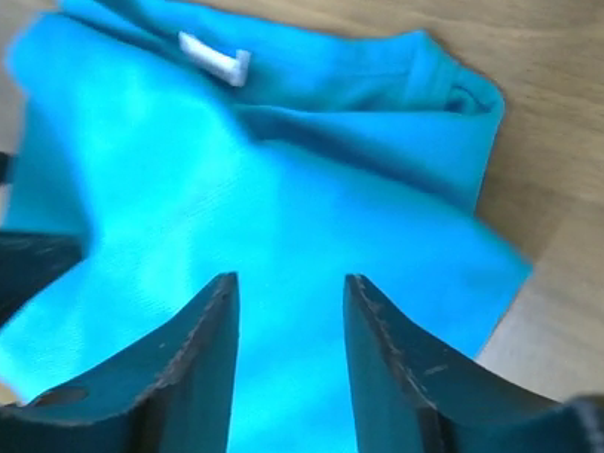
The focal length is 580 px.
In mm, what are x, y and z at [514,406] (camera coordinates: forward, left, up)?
(75, -26, -22)

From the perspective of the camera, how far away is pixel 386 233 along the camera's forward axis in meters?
0.206

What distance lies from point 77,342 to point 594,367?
0.737 ft

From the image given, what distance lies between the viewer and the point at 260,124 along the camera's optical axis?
22.8cm

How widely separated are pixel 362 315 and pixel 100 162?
17.2 cm

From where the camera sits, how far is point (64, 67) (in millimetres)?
254

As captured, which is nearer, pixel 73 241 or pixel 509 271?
pixel 509 271

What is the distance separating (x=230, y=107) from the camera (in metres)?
0.228

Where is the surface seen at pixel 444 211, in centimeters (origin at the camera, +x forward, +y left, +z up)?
(20.0, -4.7, 0.6)

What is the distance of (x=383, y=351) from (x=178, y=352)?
0.112ft

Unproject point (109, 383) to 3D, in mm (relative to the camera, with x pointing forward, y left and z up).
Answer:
(82, 27, -21)

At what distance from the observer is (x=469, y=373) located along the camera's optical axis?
3.47 inches

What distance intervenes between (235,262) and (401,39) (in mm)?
103

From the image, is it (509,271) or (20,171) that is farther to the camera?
(20,171)

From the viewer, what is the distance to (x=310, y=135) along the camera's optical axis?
222 millimetres

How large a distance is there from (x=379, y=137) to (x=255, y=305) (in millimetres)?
80

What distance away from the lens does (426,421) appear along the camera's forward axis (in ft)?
0.229

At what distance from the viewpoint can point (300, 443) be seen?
244mm

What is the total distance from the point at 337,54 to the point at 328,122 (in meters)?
0.029

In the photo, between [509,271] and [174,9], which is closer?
[509,271]

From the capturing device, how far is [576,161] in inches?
7.84
